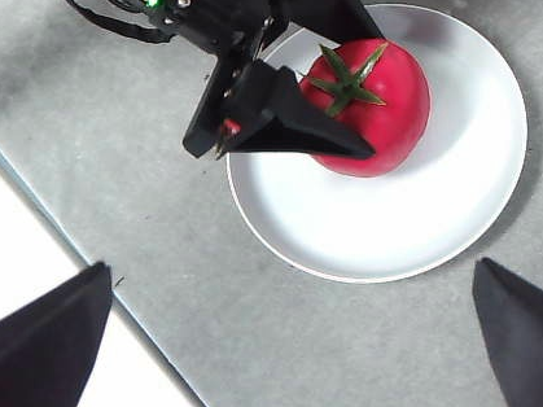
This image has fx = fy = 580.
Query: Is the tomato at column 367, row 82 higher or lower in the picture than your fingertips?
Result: Higher.
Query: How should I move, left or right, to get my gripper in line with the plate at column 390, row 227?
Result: Right.
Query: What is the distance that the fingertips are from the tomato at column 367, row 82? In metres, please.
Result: 0.208 metres.
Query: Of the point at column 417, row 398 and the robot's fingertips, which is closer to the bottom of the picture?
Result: The point at column 417, row 398.
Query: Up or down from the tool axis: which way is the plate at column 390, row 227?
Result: Down.
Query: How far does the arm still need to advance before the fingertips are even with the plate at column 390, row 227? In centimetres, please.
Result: 20.1 centimetres.
